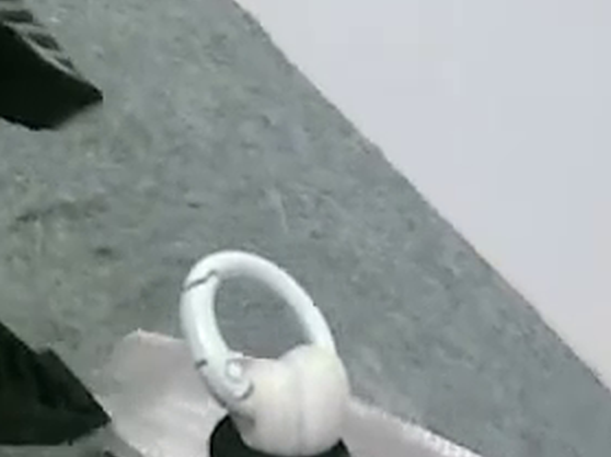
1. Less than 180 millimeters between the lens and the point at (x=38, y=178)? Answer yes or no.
no
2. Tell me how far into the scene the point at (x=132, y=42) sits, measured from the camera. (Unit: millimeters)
Roughly 492 millimeters from the viewpoint.
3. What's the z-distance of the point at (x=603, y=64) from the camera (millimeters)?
462 millimeters.
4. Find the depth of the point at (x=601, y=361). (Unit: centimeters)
Estimated at 48.7 centimeters.
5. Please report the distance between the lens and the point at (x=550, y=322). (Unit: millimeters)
Around 498 millimeters.
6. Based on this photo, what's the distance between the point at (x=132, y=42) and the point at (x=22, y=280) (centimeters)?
Roughly 18.1 centimeters.
